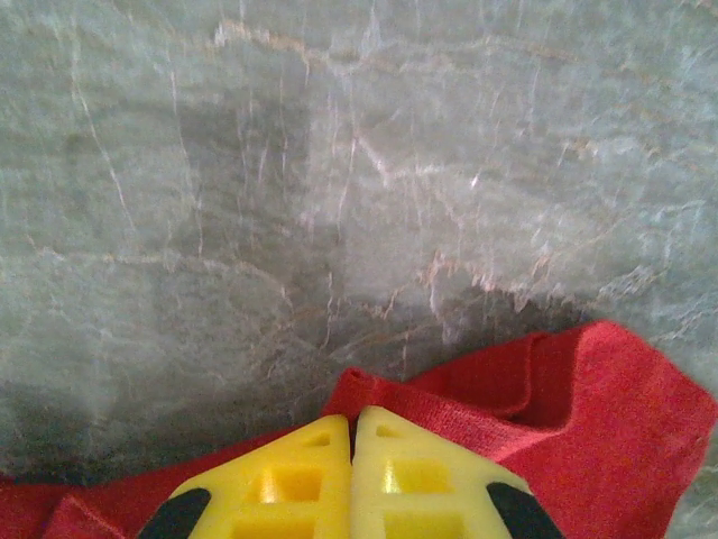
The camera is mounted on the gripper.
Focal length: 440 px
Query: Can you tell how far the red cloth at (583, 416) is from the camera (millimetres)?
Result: about 150 millimetres
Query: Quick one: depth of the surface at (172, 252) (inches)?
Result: about 4.4 inches
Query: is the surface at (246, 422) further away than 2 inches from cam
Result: yes
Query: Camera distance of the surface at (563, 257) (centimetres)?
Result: about 13.6 centimetres
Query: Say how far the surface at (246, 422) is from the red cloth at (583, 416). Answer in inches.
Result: about 4.4 inches
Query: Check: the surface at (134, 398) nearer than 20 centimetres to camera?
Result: yes
